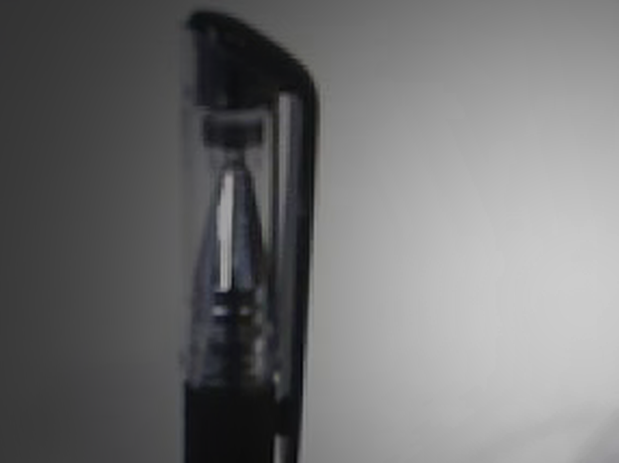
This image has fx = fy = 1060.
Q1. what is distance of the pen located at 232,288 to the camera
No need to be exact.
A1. about 10 centimetres

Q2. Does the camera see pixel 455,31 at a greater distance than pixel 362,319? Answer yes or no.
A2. yes

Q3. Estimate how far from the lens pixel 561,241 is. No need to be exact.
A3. about 43 centimetres

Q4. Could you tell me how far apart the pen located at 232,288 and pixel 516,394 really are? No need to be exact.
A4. about 31 centimetres

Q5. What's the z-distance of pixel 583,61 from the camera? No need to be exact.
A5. about 48 centimetres

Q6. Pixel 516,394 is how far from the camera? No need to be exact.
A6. about 39 centimetres

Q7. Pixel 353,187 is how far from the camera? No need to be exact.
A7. about 48 centimetres

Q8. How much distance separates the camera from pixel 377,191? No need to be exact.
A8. about 47 centimetres

